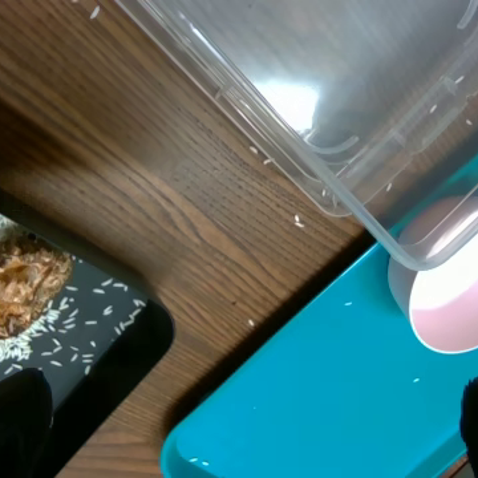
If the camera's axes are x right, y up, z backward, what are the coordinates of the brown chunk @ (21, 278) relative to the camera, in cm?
(-12.0, -1.9, -21.8)
